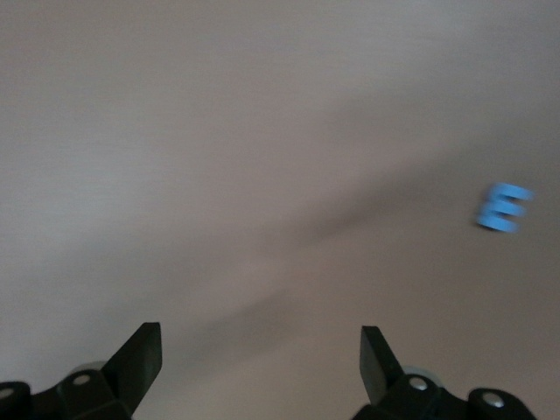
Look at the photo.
Weighing point column 91, row 378 against point column 17, row 171 for camera distance, the nearer is point column 91, row 378.
Measured point to point, point column 91, row 378 and point column 303, row 362 are 228 mm apart.
The camera's distance to point column 476, row 260 comes out to 284 mm.
